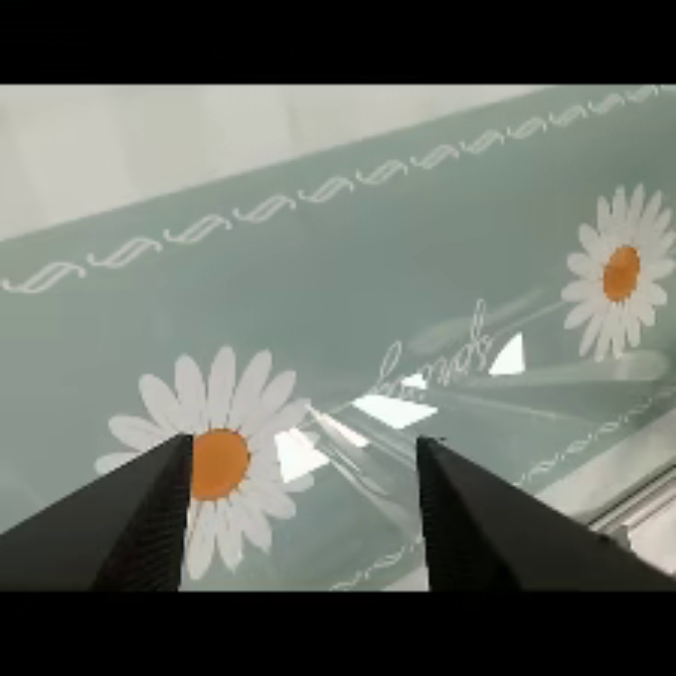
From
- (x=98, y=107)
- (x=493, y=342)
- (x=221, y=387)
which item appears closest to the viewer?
(x=98, y=107)

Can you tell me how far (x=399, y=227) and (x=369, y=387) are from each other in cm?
8.9

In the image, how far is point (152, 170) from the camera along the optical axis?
1.007 ft

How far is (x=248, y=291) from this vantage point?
0.346m

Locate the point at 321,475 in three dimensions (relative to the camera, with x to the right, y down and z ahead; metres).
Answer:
(0.004, 0.069, 0.400)

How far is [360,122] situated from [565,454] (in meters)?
0.290

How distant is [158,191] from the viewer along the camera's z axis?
0.311 meters

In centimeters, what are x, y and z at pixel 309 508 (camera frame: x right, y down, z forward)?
(-0.3, 8.8, 40.1)

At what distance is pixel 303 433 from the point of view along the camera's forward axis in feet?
1.266

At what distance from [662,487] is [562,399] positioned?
6.17 inches

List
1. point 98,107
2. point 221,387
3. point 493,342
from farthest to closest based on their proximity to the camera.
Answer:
point 493,342
point 221,387
point 98,107

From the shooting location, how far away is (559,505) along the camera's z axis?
0.527 meters

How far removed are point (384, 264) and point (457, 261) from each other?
0.052 metres

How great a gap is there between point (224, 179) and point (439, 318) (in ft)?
0.511

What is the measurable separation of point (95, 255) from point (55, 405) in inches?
2.64

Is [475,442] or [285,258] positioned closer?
[285,258]

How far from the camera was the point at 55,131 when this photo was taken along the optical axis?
28.3cm

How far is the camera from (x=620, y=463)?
55.4 centimetres

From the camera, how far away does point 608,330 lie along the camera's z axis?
0.505 metres

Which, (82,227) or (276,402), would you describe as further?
(276,402)

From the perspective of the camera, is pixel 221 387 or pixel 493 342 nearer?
pixel 221 387

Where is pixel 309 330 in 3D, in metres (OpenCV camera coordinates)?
(-0.003, -0.010, 0.371)

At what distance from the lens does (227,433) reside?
36.0cm
